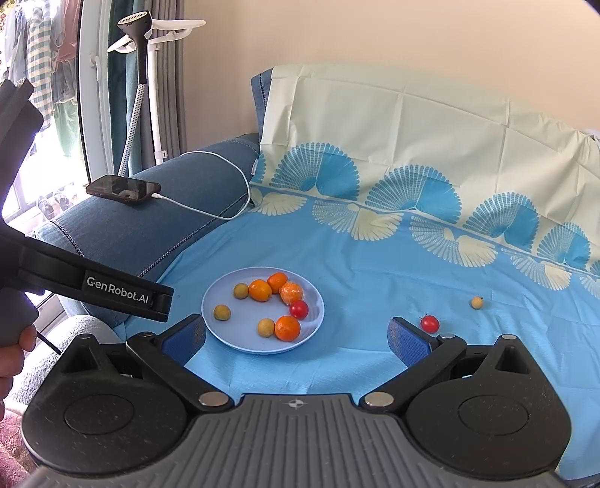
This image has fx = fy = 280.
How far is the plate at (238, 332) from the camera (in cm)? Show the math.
True size ≈ 19.8 cm
Edge pixels: (201, 310), (324, 310)
Apparent size = 324 − 201 = 123 px
Distance = focal length × true size / apparent size = 280 × 19.8 / 123 = 45.1 cm
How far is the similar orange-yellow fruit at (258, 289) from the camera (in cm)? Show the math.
True size ≈ 4.1 cm
Edge pixels: (250, 284), (269, 297)
Apparent size = √((269 − 250)² + (297 − 284)²) = 23 px
Distance = focal length × true size / apparent size = 280 × 4.1 / 23 = 49.9 cm
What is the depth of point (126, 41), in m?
0.610
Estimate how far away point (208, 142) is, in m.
1.106
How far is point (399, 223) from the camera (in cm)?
71.5
